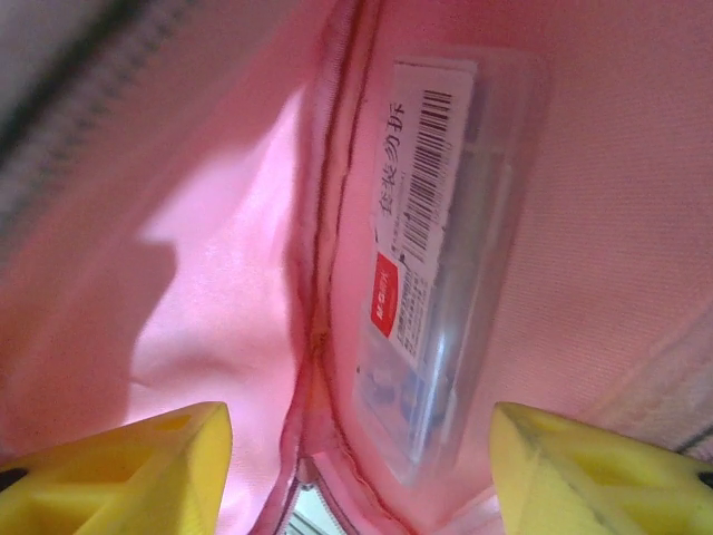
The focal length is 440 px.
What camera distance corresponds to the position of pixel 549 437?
2.90 inches

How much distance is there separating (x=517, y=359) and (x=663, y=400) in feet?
0.098

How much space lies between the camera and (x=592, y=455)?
0.071 metres

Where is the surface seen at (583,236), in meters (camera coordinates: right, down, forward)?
(0.043, -0.006, 0.081)

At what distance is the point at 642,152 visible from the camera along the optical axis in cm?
7.1

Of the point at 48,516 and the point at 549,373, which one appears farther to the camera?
the point at 549,373

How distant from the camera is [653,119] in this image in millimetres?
69

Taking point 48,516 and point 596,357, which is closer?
point 48,516

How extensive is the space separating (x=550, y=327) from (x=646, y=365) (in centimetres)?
1.9

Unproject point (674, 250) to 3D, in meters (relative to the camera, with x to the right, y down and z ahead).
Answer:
(0.053, -0.003, 0.071)

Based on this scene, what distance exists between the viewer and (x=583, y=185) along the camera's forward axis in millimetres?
80

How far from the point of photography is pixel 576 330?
0.276 ft

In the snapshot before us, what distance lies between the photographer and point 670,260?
2.83 inches

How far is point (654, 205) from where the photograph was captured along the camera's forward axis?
0.236 ft
